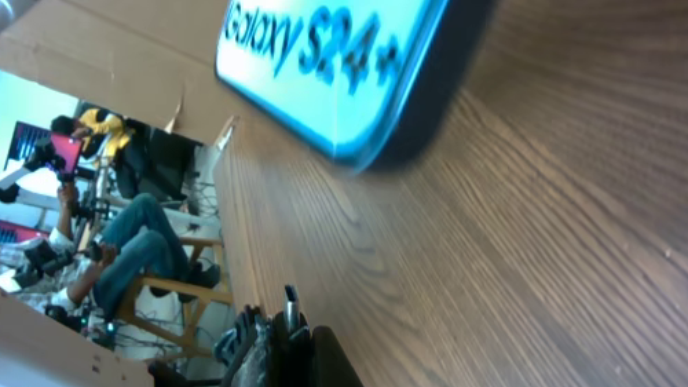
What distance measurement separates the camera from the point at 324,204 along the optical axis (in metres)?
0.510

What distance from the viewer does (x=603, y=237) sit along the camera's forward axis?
0.267 meters

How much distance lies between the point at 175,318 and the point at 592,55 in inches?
80.21

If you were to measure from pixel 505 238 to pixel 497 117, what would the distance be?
95 millimetres

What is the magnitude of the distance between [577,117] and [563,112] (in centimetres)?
1.0

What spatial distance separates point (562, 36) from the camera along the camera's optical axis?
32.3 centimetres

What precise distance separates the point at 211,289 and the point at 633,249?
1.946m

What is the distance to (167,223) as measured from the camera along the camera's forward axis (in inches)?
75.37

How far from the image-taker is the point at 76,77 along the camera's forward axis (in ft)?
2.281

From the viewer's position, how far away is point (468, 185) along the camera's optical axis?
0.354 metres

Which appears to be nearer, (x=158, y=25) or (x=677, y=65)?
(x=677, y=65)

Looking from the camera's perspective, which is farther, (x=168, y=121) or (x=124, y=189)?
(x=124, y=189)

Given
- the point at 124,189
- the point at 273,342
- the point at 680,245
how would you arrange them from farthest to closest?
1. the point at 124,189
2. the point at 680,245
3. the point at 273,342

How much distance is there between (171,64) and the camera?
73.7 cm

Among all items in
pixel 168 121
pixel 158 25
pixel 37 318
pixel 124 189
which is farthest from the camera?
pixel 124 189

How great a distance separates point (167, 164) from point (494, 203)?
3.306 meters

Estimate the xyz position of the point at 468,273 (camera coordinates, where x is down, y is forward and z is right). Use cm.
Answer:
(5.8, 33.2, 8.9)

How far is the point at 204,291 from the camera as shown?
196.9 centimetres

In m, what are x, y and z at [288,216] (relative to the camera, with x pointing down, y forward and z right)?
(0.030, 0.574, -0.073)

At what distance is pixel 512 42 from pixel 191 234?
2.643 m

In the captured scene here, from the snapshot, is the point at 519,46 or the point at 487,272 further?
the point at 519,46

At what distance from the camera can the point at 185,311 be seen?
2.006 meters

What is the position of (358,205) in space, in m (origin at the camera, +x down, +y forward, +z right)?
(0.012, 0.459, 0.013)
